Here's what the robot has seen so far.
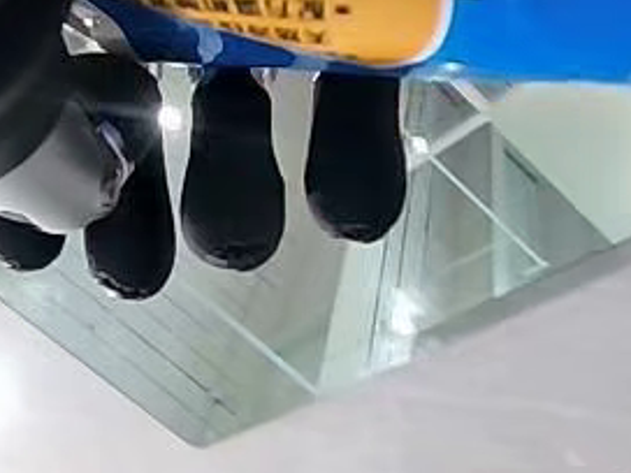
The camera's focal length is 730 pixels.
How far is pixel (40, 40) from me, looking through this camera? The distance from the camera to pixel (40, 40) is 7.0 cm.
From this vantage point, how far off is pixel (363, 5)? From the lens, pixel (363, 5) is about 7.7 cm away.
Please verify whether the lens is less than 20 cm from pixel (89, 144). Yes
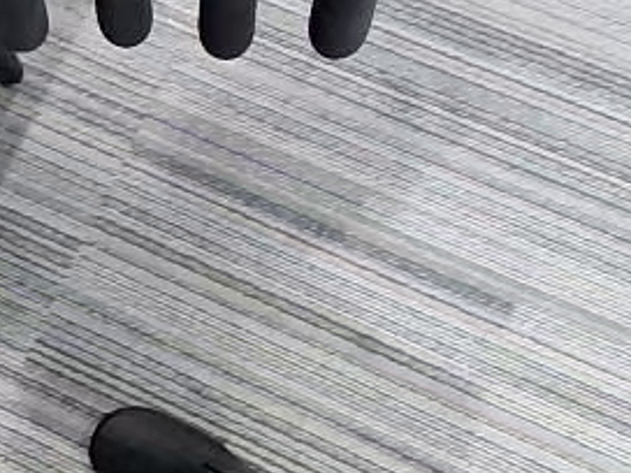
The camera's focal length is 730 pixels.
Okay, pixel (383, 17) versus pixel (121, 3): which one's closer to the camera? Of pixel (383, 17) and pixel (121, 3), the one in front from the camera's view is pixel (121, 3).
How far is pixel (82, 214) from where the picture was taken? From the lens, pixel (82, 214) is about 58.3 cm away.
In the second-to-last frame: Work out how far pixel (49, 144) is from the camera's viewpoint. Pixel (49, 144) lies at roughly 8.7 cm from the camera.
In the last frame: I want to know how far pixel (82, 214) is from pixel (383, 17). A straight line from pixel (82, 214) to pixel (383, 17) would be 31.6 cm long.
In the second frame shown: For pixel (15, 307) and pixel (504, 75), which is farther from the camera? Seen from the camera, of pixel (15, 307) and pixel (504, 75) the further one is pixel (504, 75).
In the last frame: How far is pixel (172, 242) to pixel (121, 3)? Pixel (172, 242) and pixel (121, 3) are 44.0 cm apart.
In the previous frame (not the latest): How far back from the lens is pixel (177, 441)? The z-distance from the camera to pixel (177, 441) is 63.3 cm.
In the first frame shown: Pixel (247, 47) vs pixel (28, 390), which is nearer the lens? Of pixel (28, 390) and pixel (247, 47), the one nearer the lens is pixel (247, 47).
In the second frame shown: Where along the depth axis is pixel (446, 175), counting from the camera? Pixel (446, 175) sits 64.2 cm from the camera.
